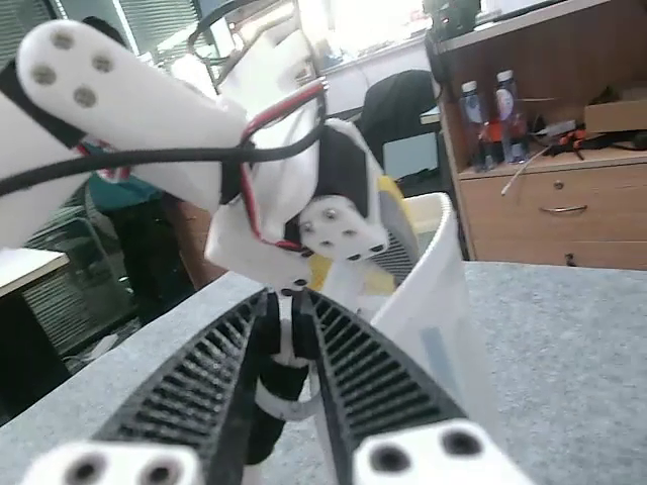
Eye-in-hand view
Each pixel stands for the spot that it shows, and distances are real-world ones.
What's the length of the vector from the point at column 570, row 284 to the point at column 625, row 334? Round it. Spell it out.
nine centimetres
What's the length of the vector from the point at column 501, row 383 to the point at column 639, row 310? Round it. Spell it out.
fourteen centimetres
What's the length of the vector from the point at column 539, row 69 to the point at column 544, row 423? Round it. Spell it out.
one hundred fourteen centimetres
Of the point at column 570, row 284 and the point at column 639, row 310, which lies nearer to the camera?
the point at column 639, row 310
